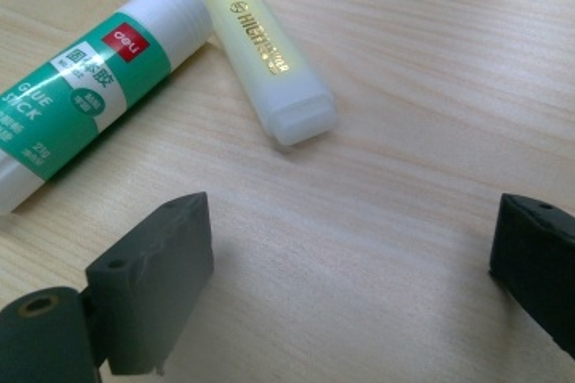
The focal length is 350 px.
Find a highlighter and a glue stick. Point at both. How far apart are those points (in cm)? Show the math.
Highlighter: pixel (288, 91), depth ~ 11.4 cm
Glue stick: pixel (48, 115), depth ~ 10.2 cm
Difference across the image ~ 7.1 cm
Depth difference = 11.4 - 10.2 = 1.2 cm
Straight-line distance = sqrt(difference across the image**2 + depth difference**2) = sqrt(7.1**2 + 1.2**2) = 7.2 cm
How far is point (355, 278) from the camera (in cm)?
10.0
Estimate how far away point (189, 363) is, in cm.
9.0
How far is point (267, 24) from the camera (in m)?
0.130
